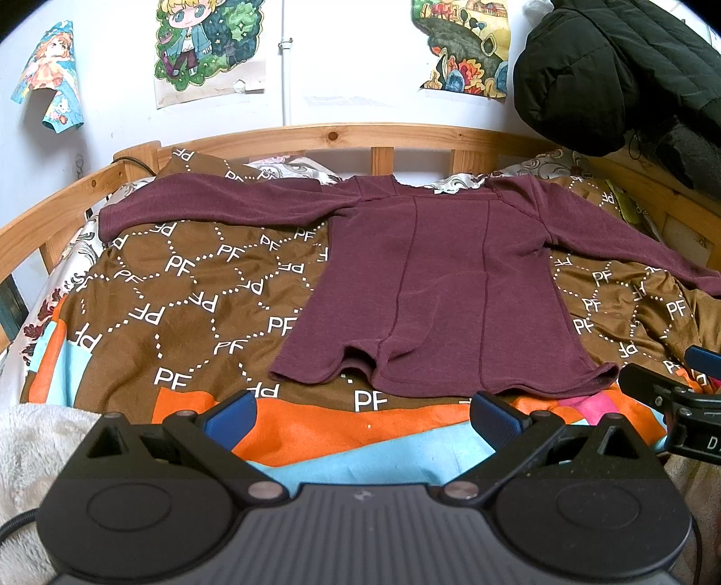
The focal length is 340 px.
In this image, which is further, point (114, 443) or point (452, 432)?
point (452, 432)

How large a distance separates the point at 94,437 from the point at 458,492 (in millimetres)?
95

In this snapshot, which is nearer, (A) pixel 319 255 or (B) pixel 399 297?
(B) pixel 399 297

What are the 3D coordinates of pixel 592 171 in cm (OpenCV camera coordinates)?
(51.3, -31.7, 57.0)

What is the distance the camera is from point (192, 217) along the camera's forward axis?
40.4 cm

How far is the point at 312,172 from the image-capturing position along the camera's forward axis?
639 millimetres

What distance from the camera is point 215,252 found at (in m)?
0.399

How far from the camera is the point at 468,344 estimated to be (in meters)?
0.359

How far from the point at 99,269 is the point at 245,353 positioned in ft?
0.637

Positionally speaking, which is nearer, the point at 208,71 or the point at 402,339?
the point at 402,339

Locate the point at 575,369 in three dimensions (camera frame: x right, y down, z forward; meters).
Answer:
(0.245, 0.065, 0.328)

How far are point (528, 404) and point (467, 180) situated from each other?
544 millimetres

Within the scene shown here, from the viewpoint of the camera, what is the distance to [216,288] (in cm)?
36.4

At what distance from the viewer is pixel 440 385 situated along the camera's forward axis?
316mm

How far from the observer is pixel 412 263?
0.480 m

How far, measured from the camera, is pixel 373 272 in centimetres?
45.7

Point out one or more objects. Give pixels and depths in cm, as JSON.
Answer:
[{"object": "maroon long-sleeved shirt", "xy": [442, 288], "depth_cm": 41.7}, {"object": "brown patterned bedspread", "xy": [189, 288], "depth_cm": 33.7}]

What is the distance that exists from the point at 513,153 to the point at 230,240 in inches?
26.76
